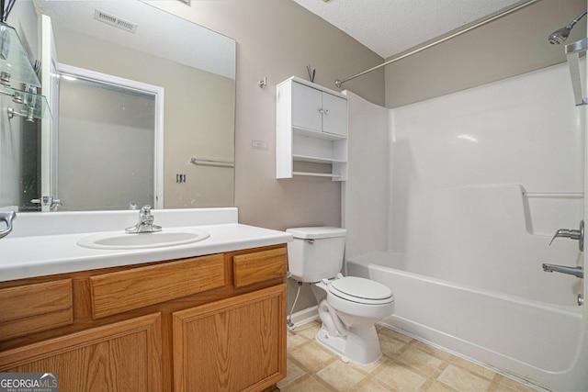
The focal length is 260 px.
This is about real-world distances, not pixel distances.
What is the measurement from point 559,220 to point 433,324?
1168mm

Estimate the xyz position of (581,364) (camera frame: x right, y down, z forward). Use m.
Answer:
(1.38, 0.81, 1.25)

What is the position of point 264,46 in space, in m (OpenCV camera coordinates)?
(-0.21, -1.04, 1.81)

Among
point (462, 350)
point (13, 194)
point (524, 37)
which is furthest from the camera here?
point (524, 37)

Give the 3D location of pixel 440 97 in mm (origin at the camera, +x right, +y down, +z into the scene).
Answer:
(1378, -925, 2449)

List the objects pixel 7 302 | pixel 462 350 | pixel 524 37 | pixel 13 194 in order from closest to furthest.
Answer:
pixel 7 302
pixel 13 194
pixel 462 350
pixel 524 37

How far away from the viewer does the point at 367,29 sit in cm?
230

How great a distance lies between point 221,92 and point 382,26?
63.4 inches

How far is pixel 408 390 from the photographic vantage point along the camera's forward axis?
4.41 feet

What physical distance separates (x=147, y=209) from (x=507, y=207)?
8.22ft

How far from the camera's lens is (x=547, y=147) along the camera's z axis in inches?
74.9

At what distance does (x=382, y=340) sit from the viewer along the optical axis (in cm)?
182

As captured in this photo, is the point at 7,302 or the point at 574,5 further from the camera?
the point at 574,5

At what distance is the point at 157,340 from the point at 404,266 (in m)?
2.34

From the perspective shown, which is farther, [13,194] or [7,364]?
[13,194]

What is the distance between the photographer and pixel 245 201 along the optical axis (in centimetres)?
172

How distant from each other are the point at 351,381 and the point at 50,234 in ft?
5.31

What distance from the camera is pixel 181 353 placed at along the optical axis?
93 centimetres

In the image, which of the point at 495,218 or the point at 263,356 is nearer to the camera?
the point at 263,356

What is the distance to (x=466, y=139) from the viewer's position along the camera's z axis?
229 cm

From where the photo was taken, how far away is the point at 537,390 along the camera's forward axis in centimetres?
134

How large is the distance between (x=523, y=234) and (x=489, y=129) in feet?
2.86

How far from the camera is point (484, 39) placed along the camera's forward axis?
2.20 m
